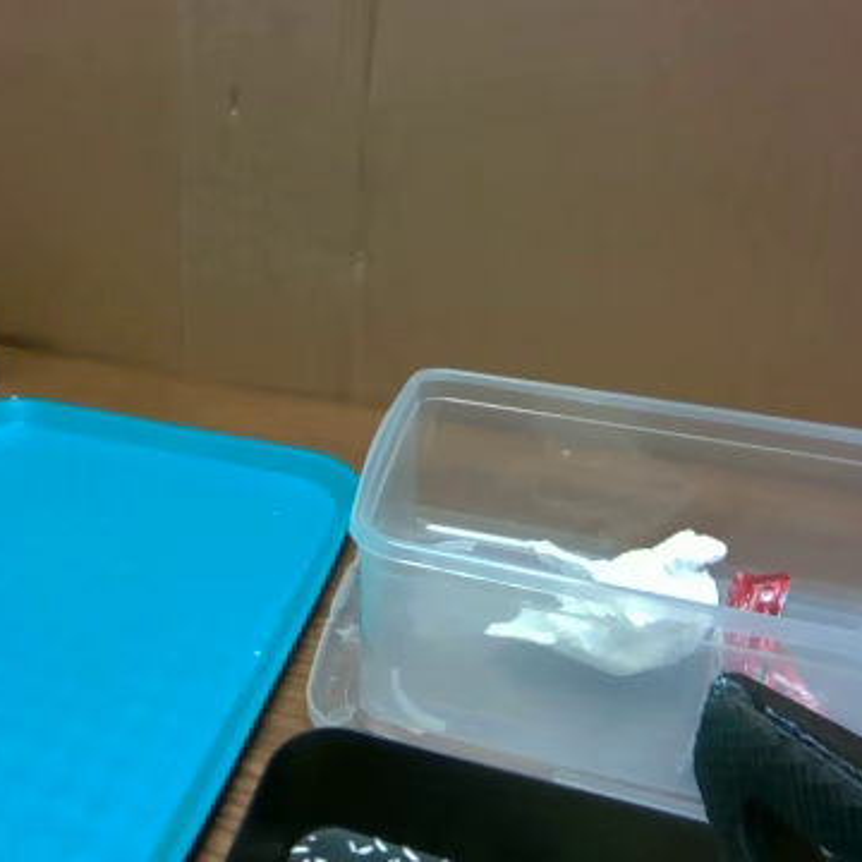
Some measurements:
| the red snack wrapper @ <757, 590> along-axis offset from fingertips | 234 mm. |
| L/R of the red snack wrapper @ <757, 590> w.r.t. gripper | Right. |
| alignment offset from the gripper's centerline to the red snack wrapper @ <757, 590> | Right 207 mm, down 153 mm. |
